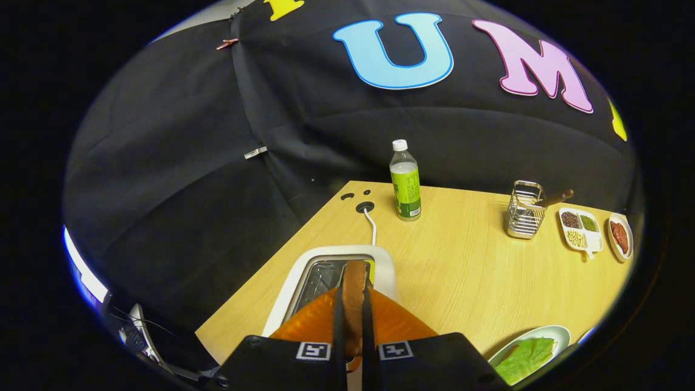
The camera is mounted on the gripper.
Q1. Distance of the plastic bottle located at (405, 182) relative to the wooden table located at (465, 276)? Measure in millimetres.
A1. 249

Q2. Taking the wooden table located at (465, 276) as the closer one, how much farther is the plastic bottle located at (405, 182)? Measure in millimetres.
A2. 132

Q3. ok so the spot at (479, 215) and the spot at (339, 208), which one is further away from the camera in this shot
A3. spot at (339, 208)

Q4. Check whether the distance from the camera to the spot at (230, 145) is below 400 mm.
A4. No.

Q5. At what distance from the camera does the spot at (441, 304) appear? Measure in millimetres.
A5. 245

